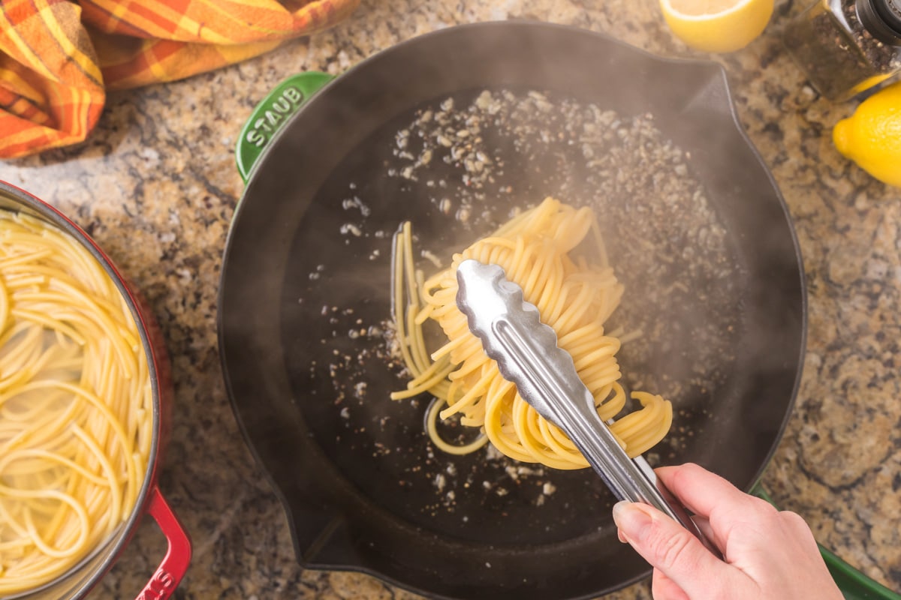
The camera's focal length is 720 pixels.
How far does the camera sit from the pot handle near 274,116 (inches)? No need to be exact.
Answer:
16 in
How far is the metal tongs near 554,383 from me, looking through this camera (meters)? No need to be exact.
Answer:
0.32 m
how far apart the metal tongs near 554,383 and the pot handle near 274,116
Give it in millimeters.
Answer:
211 mm
